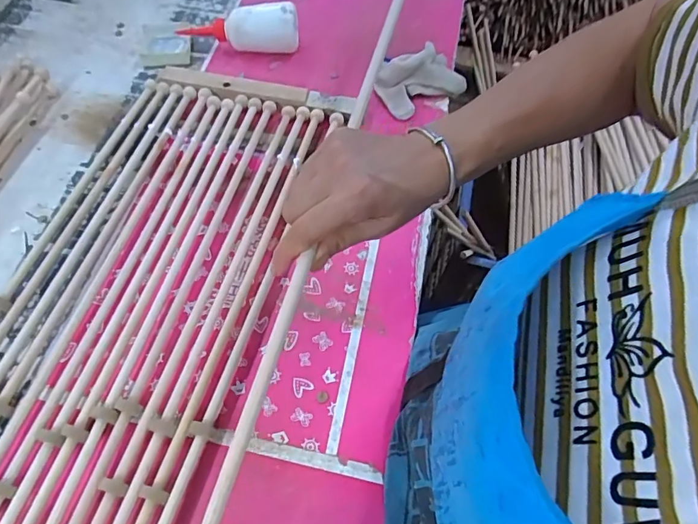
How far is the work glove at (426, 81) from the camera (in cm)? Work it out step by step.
Edge pixels: (388, 111), (463, 76)
Real size ≈ 11.4 cm
Size in pixels = √((463 - 388)² + (111 - 76)²) = 83 px
Focal length ≈ 470 px
Depth = focal length × real size / size in pixels = 470 × 11.4 / 83 = 64.6 cm
